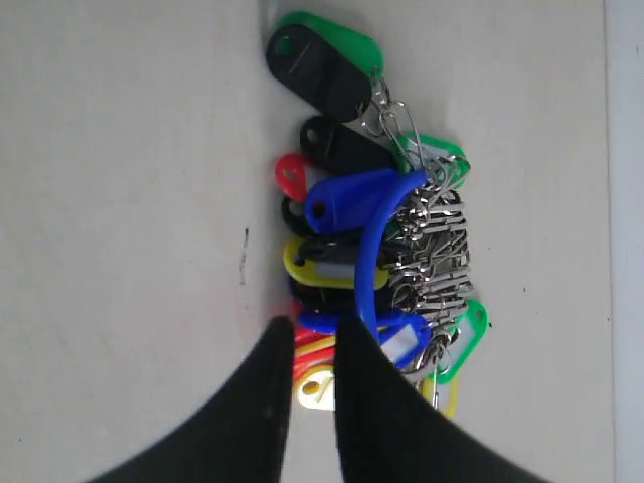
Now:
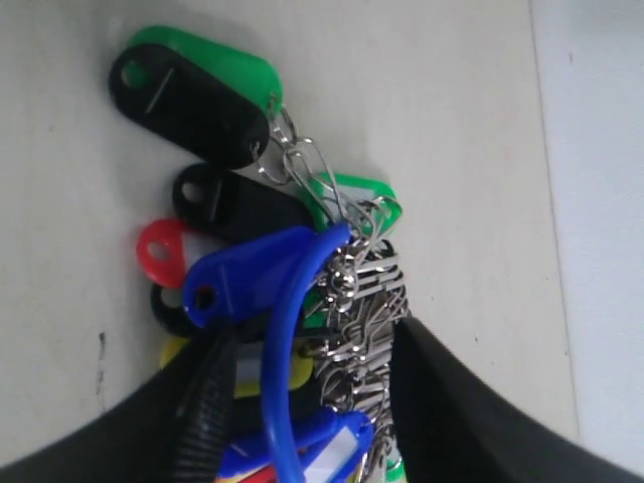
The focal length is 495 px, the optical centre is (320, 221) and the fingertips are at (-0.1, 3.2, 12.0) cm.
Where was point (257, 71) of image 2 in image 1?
[366, 48]
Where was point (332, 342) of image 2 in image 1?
[404, 258]
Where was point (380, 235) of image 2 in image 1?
[450, 186]
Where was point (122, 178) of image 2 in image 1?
[268, 121]
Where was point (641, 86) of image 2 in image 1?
out of view
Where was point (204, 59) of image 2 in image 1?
[329, 37]
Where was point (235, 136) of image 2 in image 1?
[346, 96]
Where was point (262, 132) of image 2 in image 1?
[365, 95]
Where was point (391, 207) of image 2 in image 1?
[461, 165]
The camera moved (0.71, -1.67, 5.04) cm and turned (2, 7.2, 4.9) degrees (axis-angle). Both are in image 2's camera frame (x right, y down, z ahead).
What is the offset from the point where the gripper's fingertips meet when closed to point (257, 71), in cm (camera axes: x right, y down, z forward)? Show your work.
Same point in image 1: (366, 48)
Lens distortion: small
Without the rotation = (366, 48) rotated by (-2, -7.2, -4.9) degrees = (290, 67)
Shift in x = 290 - 257 = 33 px
Pixels from centre = 290 - 320 = -30 px
Depth = (focal length * move right - pixels from centre * move ahead) / shift = (495 * 0.71 - (-30) * 5.04) / 33 = (351.45 - (-151.2)) / 33 = 502.65 / 33 = 15.2 cm
Right of the camera = (x - centre x) * depth / focal length = (257 - 320) * 15.2 / 495 = -1.9 cm
Down from the camera = (y - centre y) * depth / focal length = (71 - 221) * 15.2 / 495 = -4.6 cm
Offset = (right, down, depth) - fingertips = (-1.9, -4.6, 15.2) - (-0.1, 3.2, 12.0) = (-1.8, -7.8, 3.2) cm
Between the fingers? no
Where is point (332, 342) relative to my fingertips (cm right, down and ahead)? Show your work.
Same point in image 1: (404, 258)
Lens distortion: small
Without the rotation = (404, 258) rotated by (-2, -7.2, -4.9) degrees = (345, 270)
Shift in y = 270 - 342 = -72 px
Pixels from centre = 270 - 221 = 49 px
Depth = (focal length * move down - pixels from centre * move ahead) / shift = (495 * (-1.67) - 49 * 5.04) / (-72) = (-826.65 - 246.96) / (-72) = -1073.61 / (-72) = 14.9 cm
Right of the camera = (x - centre x) * depth / focal length = (332 - 320) * 14.9 / 495 = 0.4 cm
Down from the camera = (y - centre y) * depth / focal length = (342 - 221) * 14.9 / 495 = 3.6 cm
Offset = (right, down, depth) - fingertips = (0.4, 3.6, 14.9) - (-0.1, 3.2, 12.0) = (0.5, 0.4, 2.9) cm
Between the fingers? no
